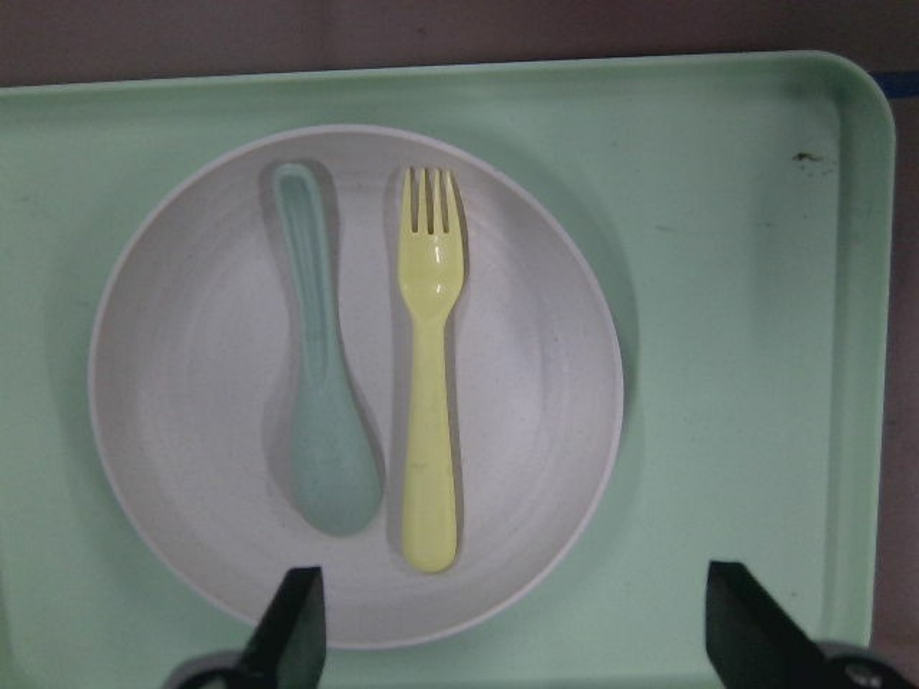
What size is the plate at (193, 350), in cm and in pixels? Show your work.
True span ≈ 20.0 cm
Edges: (166, 198), (545, 576)
Span in the image = √((545 - 166)² + (576 - 198)²) = 535 px
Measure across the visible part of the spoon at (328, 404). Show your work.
True span ≈ 14.9 cm
Edges: (305, 166), (342, 534)
Span in the image = √((342 - 305)² + (534 - 166)²) = 370 px
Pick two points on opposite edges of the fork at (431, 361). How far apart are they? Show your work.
True span ≈ 16.2 cm
Edges: (431, 171), (431, 572)
Span in the image = 572 - 171 = 401 px
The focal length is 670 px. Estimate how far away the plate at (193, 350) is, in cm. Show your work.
Depth = focal length × true span / span in the image = 670 × 20.0 / 535 = 25.0 cm
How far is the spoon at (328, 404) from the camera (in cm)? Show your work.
Depth = focal length × true span / span in the image = 670 × 14.9 / 370 = 27.0 cm
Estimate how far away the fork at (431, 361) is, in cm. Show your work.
Depth = focal length × true span / span in the image = 670 × 16.2 / 401 = 27.1 cm
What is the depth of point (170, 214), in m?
0.243
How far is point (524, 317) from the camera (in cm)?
26.6
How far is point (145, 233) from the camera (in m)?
0.241
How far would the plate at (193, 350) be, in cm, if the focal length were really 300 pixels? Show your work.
Depth = focal length × true span / span in the image = 300 × 20.0 / 535 = 11.2 cm
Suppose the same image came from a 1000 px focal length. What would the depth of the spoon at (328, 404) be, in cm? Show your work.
Depth = focal length × true span / span in the image = 1000 × 14.9 / 370 = 40.3 cm
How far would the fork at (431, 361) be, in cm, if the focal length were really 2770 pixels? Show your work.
Depth = focal length × true span / span in the image = 2770 × 16.2 / 401 = 111.9 cm
